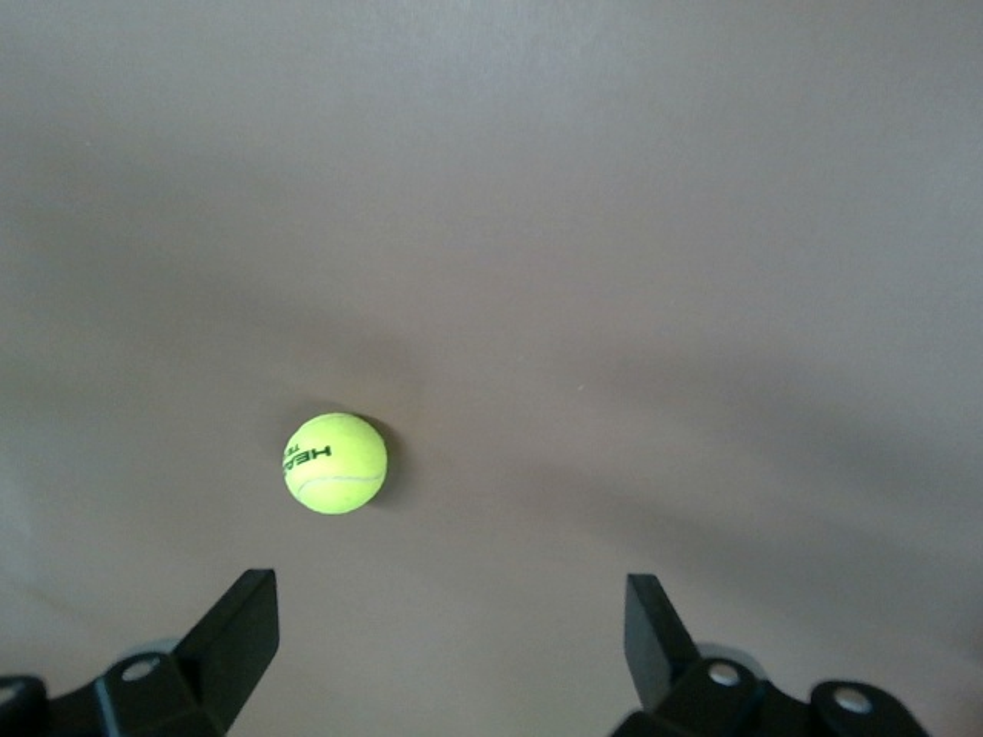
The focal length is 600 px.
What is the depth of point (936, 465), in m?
0.332
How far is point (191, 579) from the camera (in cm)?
49.1
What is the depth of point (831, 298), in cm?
31.9
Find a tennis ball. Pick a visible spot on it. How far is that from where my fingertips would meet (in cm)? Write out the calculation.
Where the fingertips would meet: at (456, 587), depth ≈ 16.4 cm
Tennis ball: at (335, 453), depth ≈ 37.2 cm
Forward = object depth − fingertip depth = 37.2 − 16.4 = 20.8 cm
Right of the fingertips ≈ -8.9 cm
Down from the fingertips ≈ -0.8 cm
Total distance = √(forward² + right² + down²) = √(20.8² + (-8.9)² + (-0.8)²) = 22.6 cm
